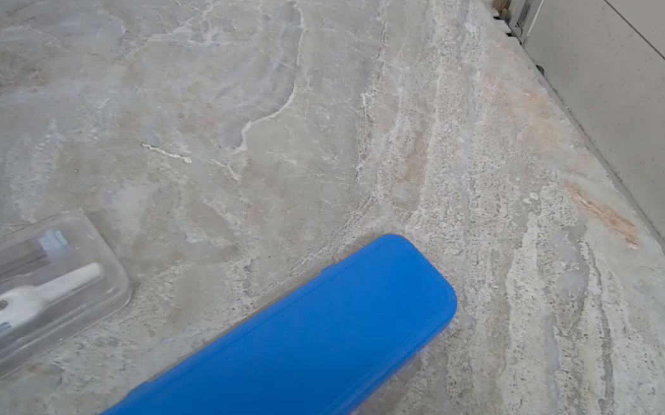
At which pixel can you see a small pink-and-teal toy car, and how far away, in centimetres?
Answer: Not in view.
